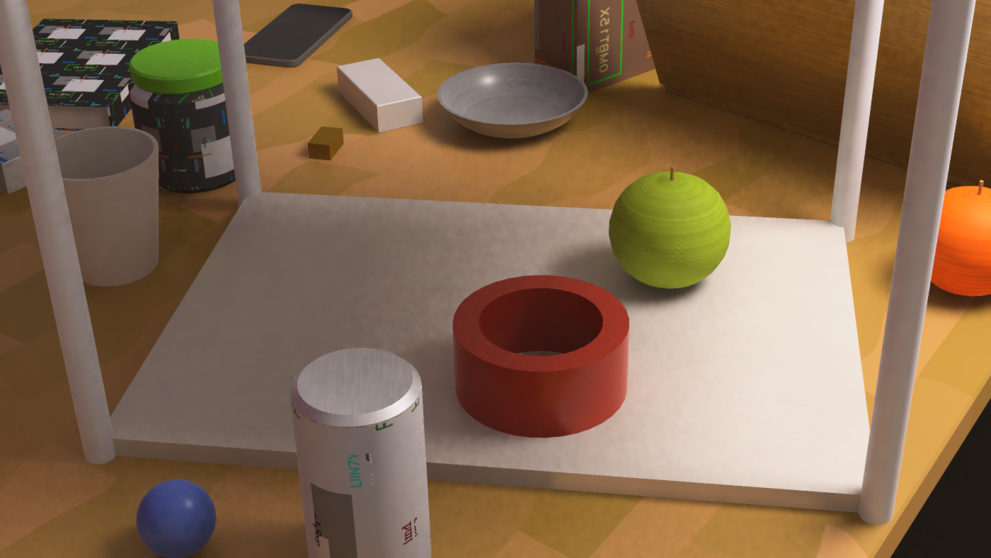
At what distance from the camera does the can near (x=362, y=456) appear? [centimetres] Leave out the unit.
70.2
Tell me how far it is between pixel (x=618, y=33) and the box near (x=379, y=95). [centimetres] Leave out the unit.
22.7
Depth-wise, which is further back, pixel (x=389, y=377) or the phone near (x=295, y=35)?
phone near (x=295, y=35)
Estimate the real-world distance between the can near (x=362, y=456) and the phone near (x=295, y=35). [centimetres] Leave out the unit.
80.2
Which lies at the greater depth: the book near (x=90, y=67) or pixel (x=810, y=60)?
book near (x=90, y=67)
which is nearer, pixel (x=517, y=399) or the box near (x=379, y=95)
pixel (x=517, y=399)
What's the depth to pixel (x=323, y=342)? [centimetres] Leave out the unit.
94.5
